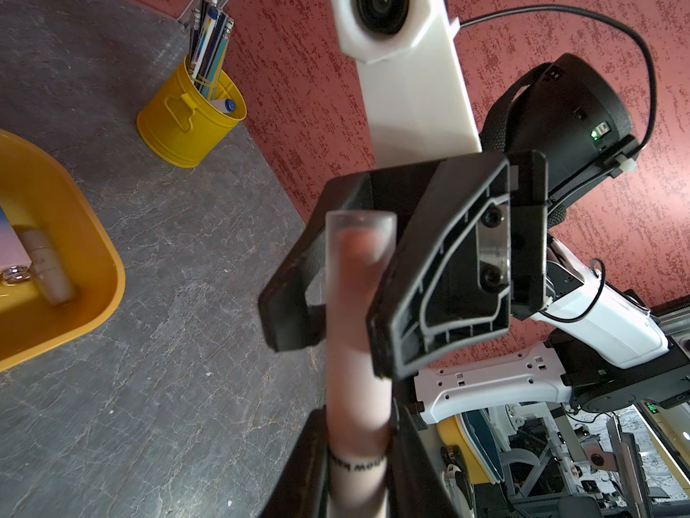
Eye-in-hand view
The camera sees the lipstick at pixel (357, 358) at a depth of 70 millimeters.
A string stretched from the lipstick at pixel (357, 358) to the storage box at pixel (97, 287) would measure 284 millimeters.
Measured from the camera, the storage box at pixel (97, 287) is 257 millimeters away.
